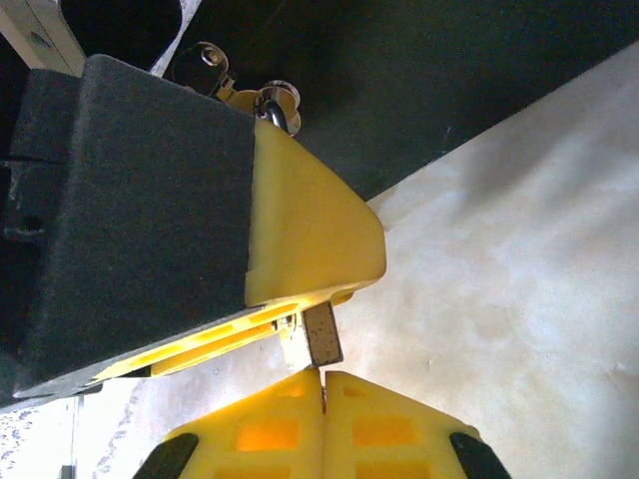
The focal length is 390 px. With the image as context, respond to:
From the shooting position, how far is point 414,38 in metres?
0.10

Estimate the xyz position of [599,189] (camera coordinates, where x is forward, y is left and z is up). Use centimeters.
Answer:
(8.8, -6.4, 1.2)

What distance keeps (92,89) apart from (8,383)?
51mm

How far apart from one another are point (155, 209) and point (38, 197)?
0.074 ft

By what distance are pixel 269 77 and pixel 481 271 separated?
0.08 m

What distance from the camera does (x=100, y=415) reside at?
408 millimetres

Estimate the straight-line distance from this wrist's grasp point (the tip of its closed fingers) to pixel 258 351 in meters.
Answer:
0.10

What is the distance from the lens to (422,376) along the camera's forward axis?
4.27 inches

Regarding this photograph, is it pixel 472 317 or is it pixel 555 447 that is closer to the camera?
pixel 555 447

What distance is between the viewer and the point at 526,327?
0.09 metres

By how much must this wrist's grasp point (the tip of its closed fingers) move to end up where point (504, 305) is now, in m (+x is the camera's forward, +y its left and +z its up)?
(0.003, -0.045, 0.020)

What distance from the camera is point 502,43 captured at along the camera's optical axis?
9.6 cm

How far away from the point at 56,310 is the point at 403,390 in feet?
0.29

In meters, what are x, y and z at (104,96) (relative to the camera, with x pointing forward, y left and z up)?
(0.069, 0.038, 0.026)

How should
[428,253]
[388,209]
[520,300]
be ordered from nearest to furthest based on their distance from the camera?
1. [520,300]
2. [428,253]
3. [388,209]

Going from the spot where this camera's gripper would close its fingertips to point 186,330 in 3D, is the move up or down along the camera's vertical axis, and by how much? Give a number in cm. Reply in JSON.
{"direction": "up", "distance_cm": 2.1}

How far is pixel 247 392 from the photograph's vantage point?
0.598 feet

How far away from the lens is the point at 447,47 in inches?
3.86

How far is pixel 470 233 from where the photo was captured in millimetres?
113

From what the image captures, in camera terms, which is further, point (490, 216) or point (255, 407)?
point (490, 216)

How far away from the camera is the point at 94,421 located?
16.45 inches

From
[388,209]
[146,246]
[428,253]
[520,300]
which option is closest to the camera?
[146,246]

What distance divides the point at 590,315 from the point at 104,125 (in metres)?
0.10

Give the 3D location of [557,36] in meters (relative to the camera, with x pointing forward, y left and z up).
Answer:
(0.094, -0.058, 0.050)

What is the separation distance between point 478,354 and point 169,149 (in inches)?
3.33

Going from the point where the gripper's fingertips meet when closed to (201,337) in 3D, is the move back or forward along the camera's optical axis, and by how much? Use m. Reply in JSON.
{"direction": "back", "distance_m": 0.019}

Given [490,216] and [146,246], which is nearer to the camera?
[146,246]
